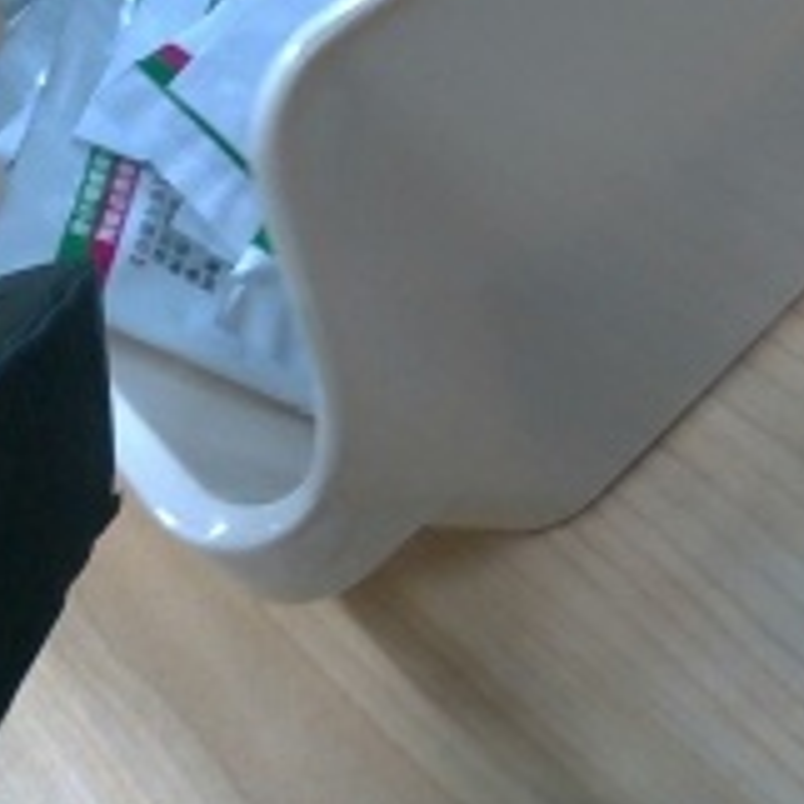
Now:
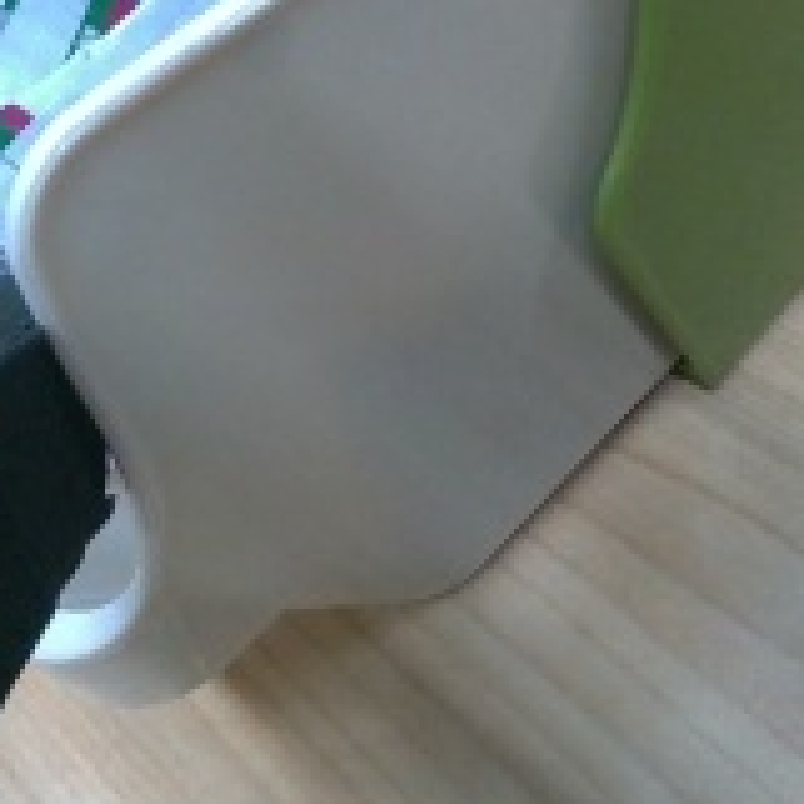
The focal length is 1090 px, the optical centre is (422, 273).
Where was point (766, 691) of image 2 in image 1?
out of view
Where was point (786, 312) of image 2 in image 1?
out of view
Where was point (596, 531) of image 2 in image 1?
out of view
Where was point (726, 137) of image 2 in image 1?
out of view
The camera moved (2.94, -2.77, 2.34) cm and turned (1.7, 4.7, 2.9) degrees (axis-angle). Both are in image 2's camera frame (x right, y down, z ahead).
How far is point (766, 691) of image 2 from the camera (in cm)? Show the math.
In image 1: out of view, so can't triangulate
Depth ≈ 15.3 cm
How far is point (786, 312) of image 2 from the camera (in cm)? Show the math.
In image 1: out of view, so can't triangulate
Depth ≈ 19.6 cm
